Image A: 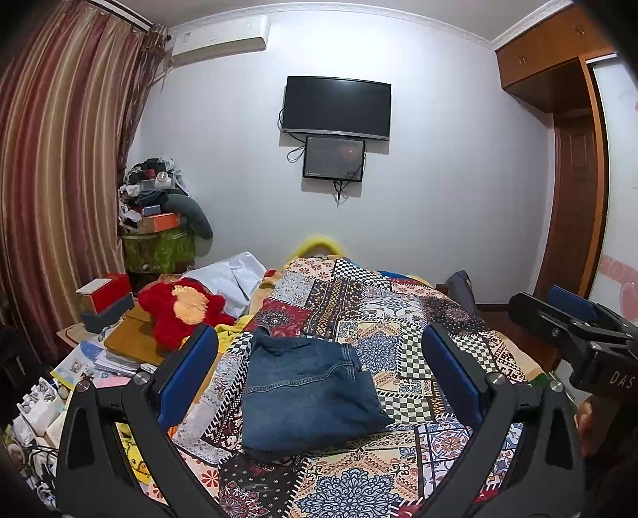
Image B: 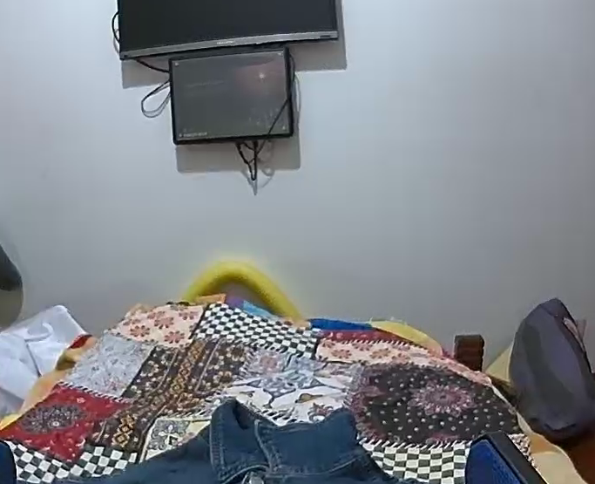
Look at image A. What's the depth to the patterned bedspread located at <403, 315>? About 0.7 metres.
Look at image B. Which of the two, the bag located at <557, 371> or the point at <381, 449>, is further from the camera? The bag located at <557, 371>.
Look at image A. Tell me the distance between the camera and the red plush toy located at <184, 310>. About 0.6 metres.
